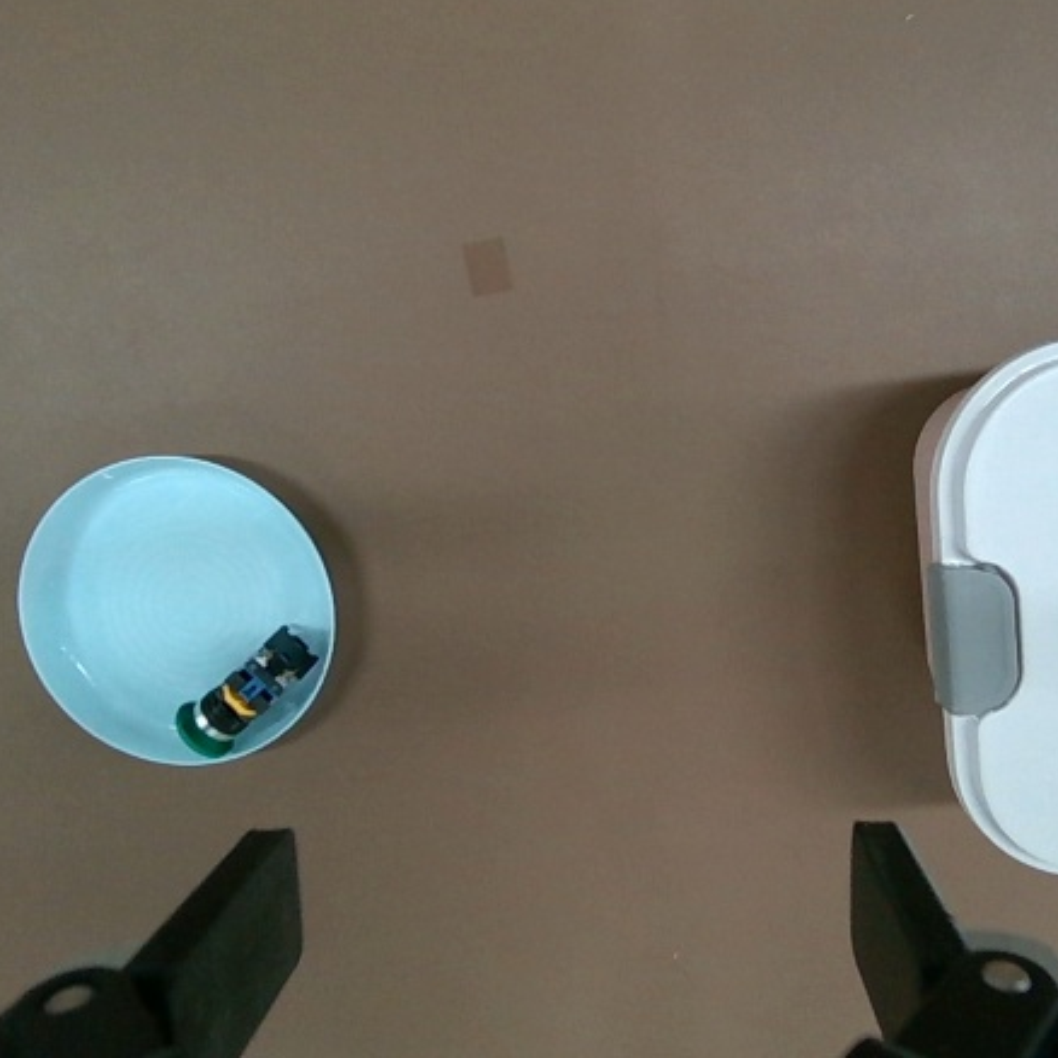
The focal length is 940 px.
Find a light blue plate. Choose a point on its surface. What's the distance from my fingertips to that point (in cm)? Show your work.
Where the fingertips would meet: at (581, 842), depth: about 16.4 cm
Light blue plate: at (167, 564), depth: about 55.3 cm
Ahead = object depth - fingertip depth = 55.3 - 16.4 = 38.9 cm
Right of the fingertips: about -27.0 cm
Down from the fingertips: about -1.8 cm
Straight-line distance = sqrt(ahead^2 + right^2 + down^2) = sqrt(38.9^2 + (-27.0)^2 + (-1.8)^2) = 47.4 cm
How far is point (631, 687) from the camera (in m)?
0.558
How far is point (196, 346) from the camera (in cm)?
53.5
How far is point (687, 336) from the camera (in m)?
0.528
